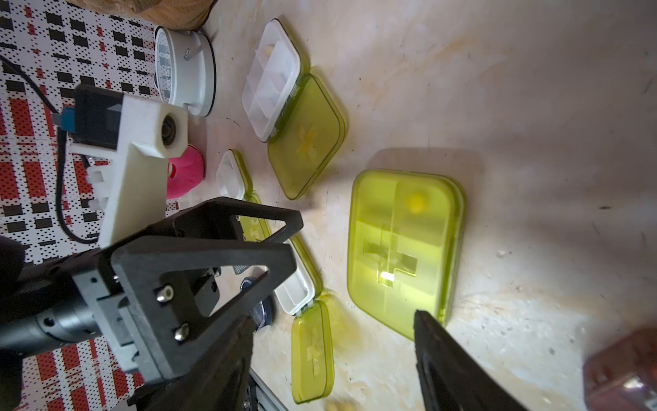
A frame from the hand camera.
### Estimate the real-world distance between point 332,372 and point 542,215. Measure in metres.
Approximately 0.18 metres.

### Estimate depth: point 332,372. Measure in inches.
It's about 7 inches away.

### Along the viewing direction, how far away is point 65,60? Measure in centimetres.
I'd estimate 50 centimetres.

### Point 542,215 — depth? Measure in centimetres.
Its depth is about 11 centimetres.

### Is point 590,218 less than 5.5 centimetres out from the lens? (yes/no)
no

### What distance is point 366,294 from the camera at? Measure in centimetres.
Somewhere near 16 centimetres.

